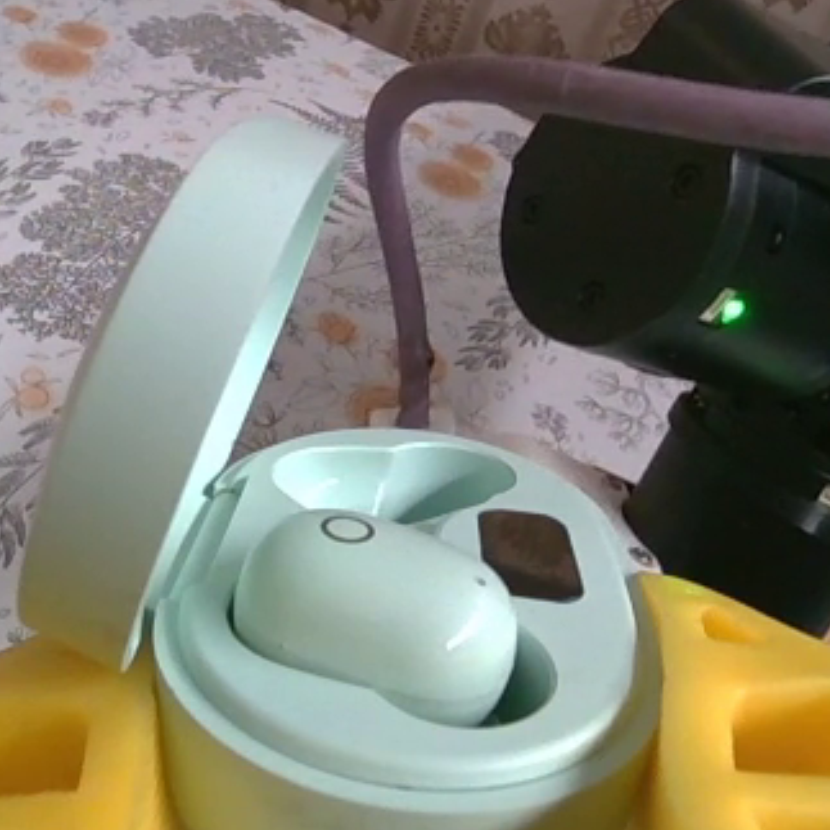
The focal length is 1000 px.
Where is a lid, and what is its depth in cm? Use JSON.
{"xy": [165, 381], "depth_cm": 6.3}
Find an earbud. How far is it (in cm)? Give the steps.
Position in the image: (366, 600)
Endpoints: (248, 559), (513, 659)
Size in pixels = √((513 - 248)² + (659 - 559)²) = 283 px
Actual size ≈ 2.0 cm
Distance = focal length × actual size / size in pixels = 1000 × 2.0 / 283 = 7.1 cm
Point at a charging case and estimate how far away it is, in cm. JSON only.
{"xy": [309, 790], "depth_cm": 6.1}
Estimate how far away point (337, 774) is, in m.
0.063
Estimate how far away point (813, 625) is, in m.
0.236
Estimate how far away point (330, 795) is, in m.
0.061
